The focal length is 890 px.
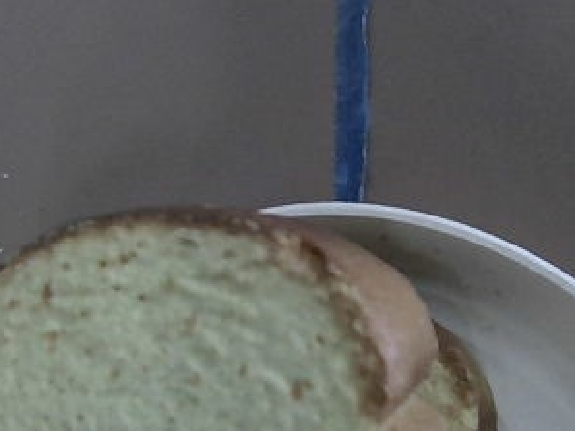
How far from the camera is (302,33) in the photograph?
251 millimetres

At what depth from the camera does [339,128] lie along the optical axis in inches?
9.67

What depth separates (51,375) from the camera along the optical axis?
0.506 feet

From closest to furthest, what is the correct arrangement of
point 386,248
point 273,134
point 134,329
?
point 134,329, point 386,248, point 273,134

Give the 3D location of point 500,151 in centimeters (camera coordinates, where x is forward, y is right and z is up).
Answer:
(22.8, 5.4, 1.6)

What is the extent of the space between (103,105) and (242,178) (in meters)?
0.05

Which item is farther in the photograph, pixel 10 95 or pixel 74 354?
pixel 10 95

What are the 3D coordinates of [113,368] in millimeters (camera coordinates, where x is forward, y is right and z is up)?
(150, -29, -26)

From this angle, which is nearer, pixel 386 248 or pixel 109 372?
pixel 109 372

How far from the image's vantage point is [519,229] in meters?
0.23

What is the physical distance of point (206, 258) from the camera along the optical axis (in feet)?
0.48

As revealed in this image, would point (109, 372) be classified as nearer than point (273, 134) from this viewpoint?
Yes

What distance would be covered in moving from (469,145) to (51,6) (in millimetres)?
144

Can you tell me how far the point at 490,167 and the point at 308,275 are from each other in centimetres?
10.3

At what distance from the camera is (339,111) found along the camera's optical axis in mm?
246

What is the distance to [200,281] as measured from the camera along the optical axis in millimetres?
146

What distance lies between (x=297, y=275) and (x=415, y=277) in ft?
0.28

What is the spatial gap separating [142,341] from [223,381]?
0.02 m

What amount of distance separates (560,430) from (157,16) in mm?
164

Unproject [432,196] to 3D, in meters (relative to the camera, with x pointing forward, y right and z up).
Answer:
(0.234, 0.038, 0.005)

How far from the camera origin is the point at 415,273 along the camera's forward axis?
22.0 centimetres

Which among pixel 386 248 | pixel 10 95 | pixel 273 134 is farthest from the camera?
pixel 10 95

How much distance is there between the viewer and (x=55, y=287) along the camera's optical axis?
0.16 m
